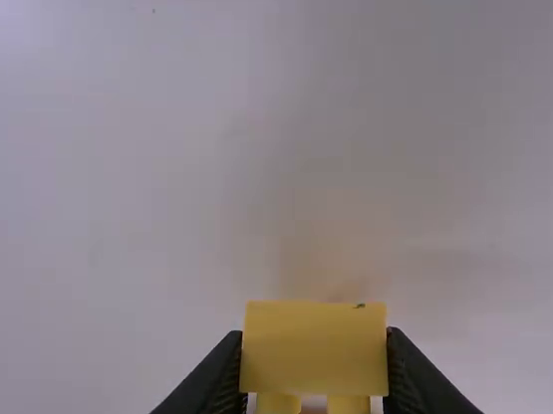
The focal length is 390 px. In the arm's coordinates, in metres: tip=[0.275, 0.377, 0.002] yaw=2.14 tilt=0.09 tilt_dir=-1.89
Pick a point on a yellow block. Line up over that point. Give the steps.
Yellow block: pixel (315, 350)
Where the gripper would land: (314, 351)
Gap right in the image ≈ 0.001 m
Gap up in the image ≈ 0.007 m
Image right, in the arm's axes = (cos(yaw), sin(yaw)) = (cos(2.14), sin(2.14)) = (-0.539, 0.842)
Image up, in the arm's axes = (-sin(yaw), cos(yaw)) = (-0.842, -0.539)
Move = gap right × image right + gap up × image up = 0.001 × (-0.539, 0.842) + 0.007 × (-0.842, -0.539) = (-0.006, -0.003) m
Goal = tip + move = (0.275, 0.377) + (-0.006, -0.003) = (0.269, 0.374) m
Distance to move = √((-0.006)² + (-0.003)²) = 0.007 m
Already lined up (within 0.02 m)? 0.007 < 0.02, so yes
